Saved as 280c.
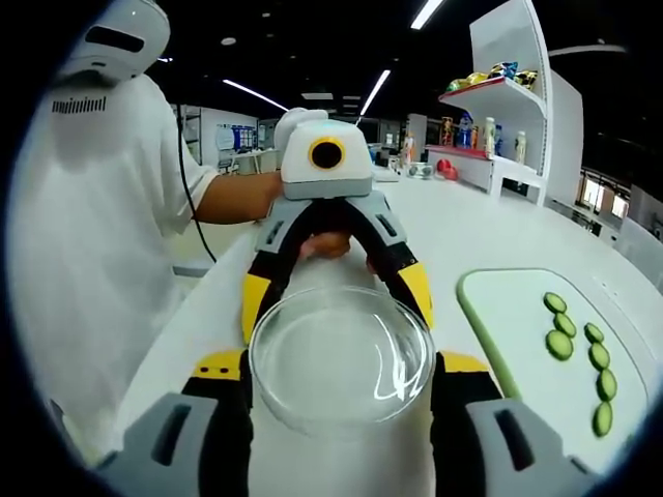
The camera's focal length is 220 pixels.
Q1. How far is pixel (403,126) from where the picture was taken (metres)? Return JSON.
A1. {"estimate_m": 6.120}

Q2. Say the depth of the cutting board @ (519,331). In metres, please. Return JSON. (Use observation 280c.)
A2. {"estimate_m": 0.125}

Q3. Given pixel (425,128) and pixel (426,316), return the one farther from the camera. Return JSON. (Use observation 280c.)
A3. {"estimate": "pixel (425,128)"}

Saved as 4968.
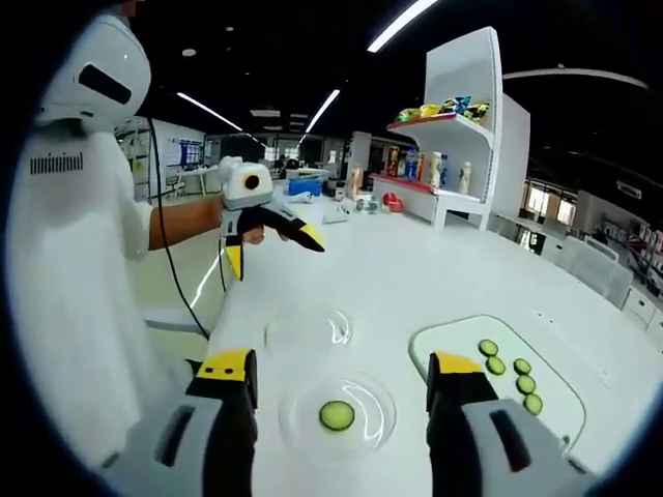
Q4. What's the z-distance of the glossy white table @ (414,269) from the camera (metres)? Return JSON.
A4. {"estimate_m": 0.482}

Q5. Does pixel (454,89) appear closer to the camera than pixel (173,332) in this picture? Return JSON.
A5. {"estimate": false}

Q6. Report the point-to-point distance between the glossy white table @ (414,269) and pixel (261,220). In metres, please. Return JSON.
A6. {"estimate_m": 0.344}

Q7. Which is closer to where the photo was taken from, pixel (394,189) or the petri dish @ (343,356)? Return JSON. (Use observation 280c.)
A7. {"estimate": "petri dish @ (343,356)"}

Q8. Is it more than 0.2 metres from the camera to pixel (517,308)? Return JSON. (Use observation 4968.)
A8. {"estimate": true}

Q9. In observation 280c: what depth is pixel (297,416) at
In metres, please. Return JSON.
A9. {"estimate_m": 0.082}

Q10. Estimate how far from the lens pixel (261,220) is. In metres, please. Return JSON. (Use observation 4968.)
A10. {"estimate_m": 0.333}

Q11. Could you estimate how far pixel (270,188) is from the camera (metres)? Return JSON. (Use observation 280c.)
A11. {"estimate_m": 0.290}

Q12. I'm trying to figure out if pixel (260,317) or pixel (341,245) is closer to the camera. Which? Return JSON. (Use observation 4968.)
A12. {"estimate": "pixel (260,317)"}

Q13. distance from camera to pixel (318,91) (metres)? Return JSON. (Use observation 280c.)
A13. {"estimate_m": 4.950}

